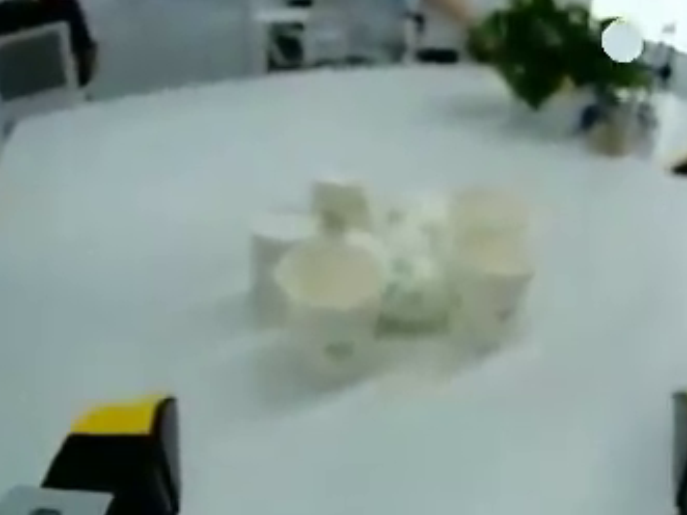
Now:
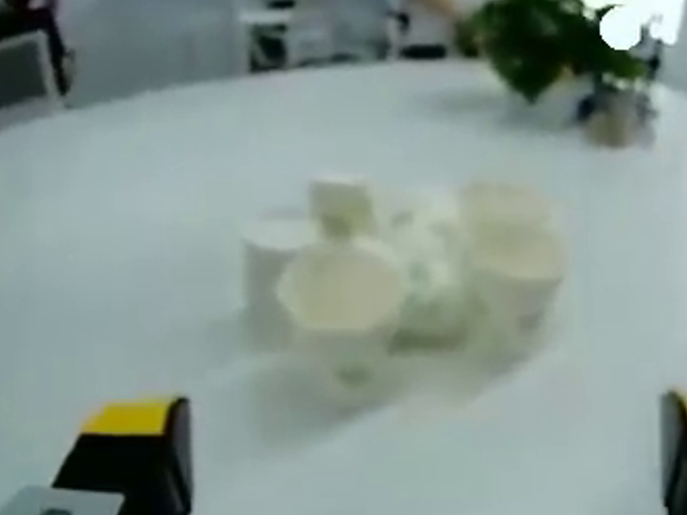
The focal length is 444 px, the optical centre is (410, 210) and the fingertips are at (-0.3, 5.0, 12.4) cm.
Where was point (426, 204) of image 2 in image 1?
[417, 205]
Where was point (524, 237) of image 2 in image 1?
[503, 239]
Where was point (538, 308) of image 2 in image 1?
[513, 302]
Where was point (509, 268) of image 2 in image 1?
[485, 265]
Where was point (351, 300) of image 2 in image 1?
[339, 285]
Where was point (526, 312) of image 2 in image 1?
[503, 306]
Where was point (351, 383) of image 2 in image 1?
[338, 360]
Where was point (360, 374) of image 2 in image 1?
[345, 352]
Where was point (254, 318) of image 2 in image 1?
[256, 300]
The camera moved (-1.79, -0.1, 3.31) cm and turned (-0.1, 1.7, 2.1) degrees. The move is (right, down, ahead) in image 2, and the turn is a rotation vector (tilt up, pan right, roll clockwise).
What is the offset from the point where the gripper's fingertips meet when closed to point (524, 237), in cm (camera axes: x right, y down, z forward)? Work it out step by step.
In image 1: (503, 239)
Lens distortion: small
With the camera's turn undone = (503, 239) rotated by (0.1, -1.7, -2.1) degrees = (490, 235)
Parallax in x = 490 - 524 = -34 px
Pixels from centre = 490 - 410 = 80 px
Depth = (focal length * move right - pixels from centre * move ahead) / parallax = (444 * (-1.79) - 80 * 3.31) / (-34) = (-794.76 - 264.8) / (-34) = -1059.56 / (-34) = 31.2 cm
Right of the camera = (x - centre x) * depth / focal length = (524 - 410) * 31.2 / 444 = 8.0 cm
Down from the camera = (y - centre y) * depth / focal length = (237 - 210) * 31.2 / 444 = 1.9 cm
From the fingertips = (right, down, depth) - fingertips = (8.0, 1.9, 31.2) - (-0.3, 5.0, 12.4) = (8.3, -3.1, 18.8) cm
Would the fingertips close on that exact spot? no
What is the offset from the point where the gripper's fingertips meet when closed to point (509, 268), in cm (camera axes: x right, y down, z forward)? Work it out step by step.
In image 1: (485, 265)
Lens distortion: small
With the camera's turn undone = (485, 265) rotated by (0.1, -1.7, -2.1) degrees = (473, 261)
Parallax in x = 473 - 509 = -36 px
Pixels from centre = 473 - 410 = 63 px
Depth = (focal length * move right - pixels from centre * move ahead) / parallax = (444 * (-1.79) - 63 * 3.31) / (-36) = (-794.76 - 208.53) / (-36) = -1003.29 / (-36) = 27.9 cm
Right of the camera = (x - centre x) * depth / focal length = (509 - 410) * 27.9 / 444 = 6.2 cm
Down from the camera = (y - centre y) * depth / focal length = (268 - 210) * 27.9 / 444 = 3.6 cm
From the fingertips = (right, down, depth) - fingertips = (6.2, 3.6, 27.9) - (-0.3, 5.0, 12.4) = (6.5, -1.4, 15.5) cm
Would the fingertips close on that exact spot? no
